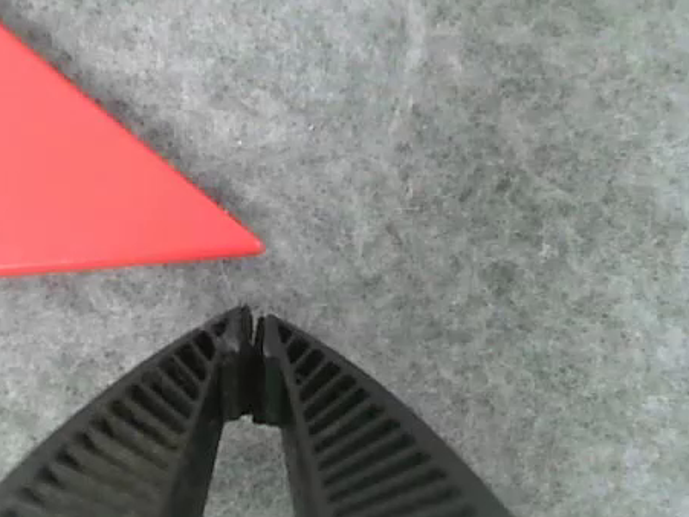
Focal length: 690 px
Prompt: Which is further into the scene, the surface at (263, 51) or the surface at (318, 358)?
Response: surface at (263, 51)

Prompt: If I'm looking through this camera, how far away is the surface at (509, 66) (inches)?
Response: 5.9

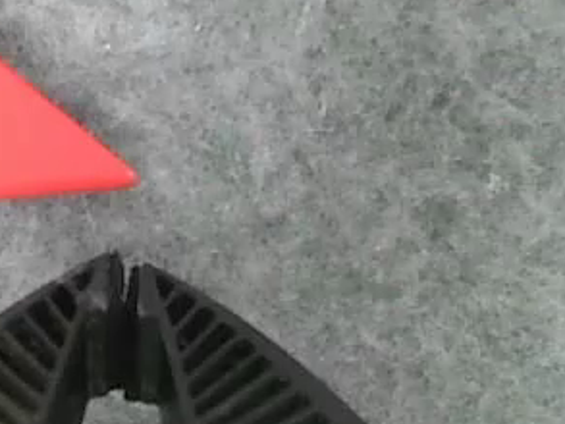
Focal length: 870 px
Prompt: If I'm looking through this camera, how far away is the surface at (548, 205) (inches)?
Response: 6.0

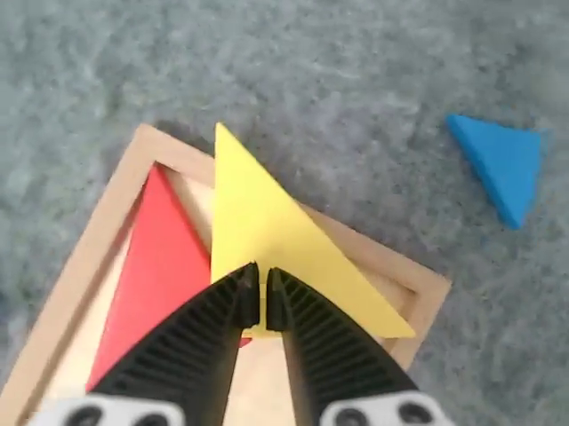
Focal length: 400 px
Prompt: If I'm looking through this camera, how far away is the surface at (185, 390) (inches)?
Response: 3.1

